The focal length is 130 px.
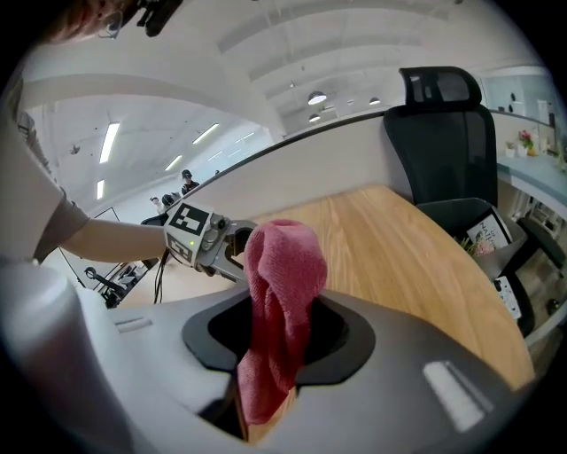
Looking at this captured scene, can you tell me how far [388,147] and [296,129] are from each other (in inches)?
280.62

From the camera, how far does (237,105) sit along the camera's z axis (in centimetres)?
213.7

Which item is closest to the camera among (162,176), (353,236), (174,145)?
(353,236)

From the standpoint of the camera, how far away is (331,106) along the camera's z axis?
4.81m

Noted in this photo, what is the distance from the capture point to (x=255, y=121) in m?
3.01

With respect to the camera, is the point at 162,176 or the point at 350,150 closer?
the point at 350,150

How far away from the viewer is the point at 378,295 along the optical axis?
0.479 ft

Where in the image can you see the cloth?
(282, 267)

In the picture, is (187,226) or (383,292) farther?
(187,226)

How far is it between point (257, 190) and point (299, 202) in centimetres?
18.9

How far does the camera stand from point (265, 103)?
11.954ft

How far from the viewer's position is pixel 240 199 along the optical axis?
610 mm

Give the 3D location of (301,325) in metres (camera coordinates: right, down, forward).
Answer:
(0.011, 0.060, 0.066)

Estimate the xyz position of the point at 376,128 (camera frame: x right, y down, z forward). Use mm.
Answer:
(334, -340, 364)

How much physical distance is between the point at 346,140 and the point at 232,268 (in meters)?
0.53

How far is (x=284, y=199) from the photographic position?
0.57 metres

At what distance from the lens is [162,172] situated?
4812 mm

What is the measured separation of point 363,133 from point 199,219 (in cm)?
56.1
